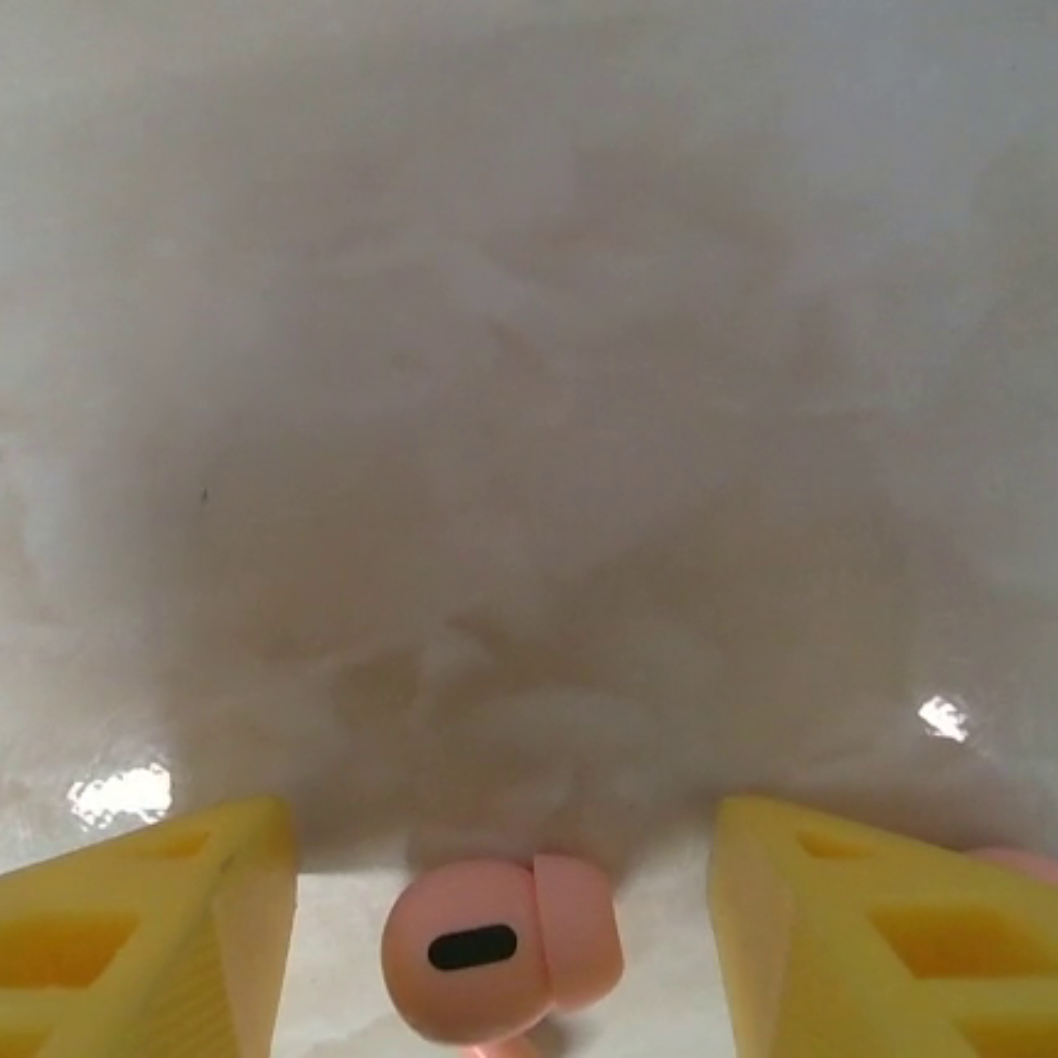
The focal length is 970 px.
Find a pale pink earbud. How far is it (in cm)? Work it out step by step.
Location: (493, 950)
Endpoints: (385, 966), (621, 951)
Span in pixels = √((621 - 385)² + (966 - 951)²) = 236 px
Actual span ≈ 2.1 cm
Depth = focal length × actual span / span in pixels = 970 × 2.1 / 236 = 8.6 cm
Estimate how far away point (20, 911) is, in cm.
7.0
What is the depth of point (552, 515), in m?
0.085
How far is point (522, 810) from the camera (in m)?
0.093
